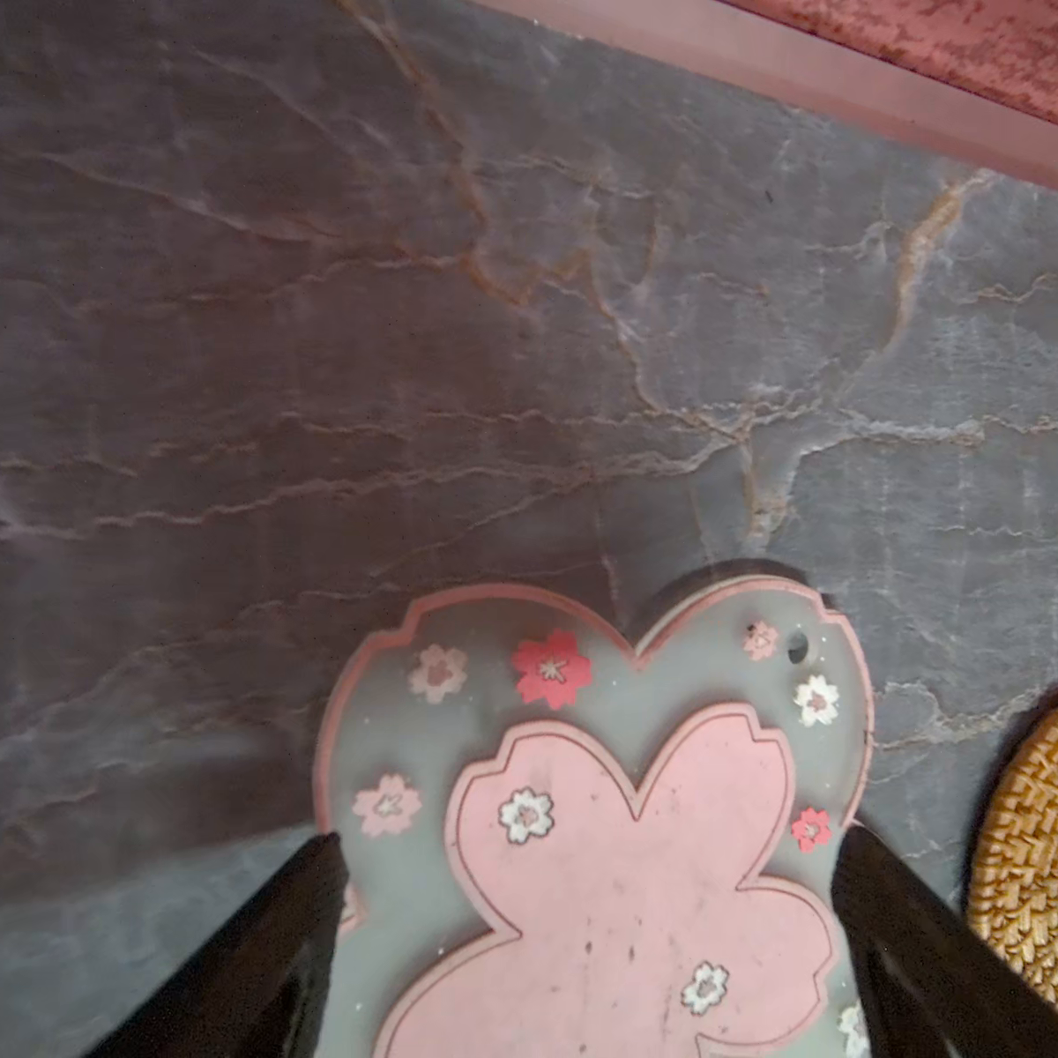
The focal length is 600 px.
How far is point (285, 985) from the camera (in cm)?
7.8
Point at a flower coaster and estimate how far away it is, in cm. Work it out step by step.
Location: (587, 802)
Opposite edges: (318, 817), (851, 817)
Apparent size = 851 − 318 = 533 px
Physical size ≈ 11.7 cm
Distance = focal length × physical size / apparent size = 600 × 11.7 / 533 = 13.2 cm
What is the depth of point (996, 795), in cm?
15.7
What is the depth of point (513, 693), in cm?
11.7
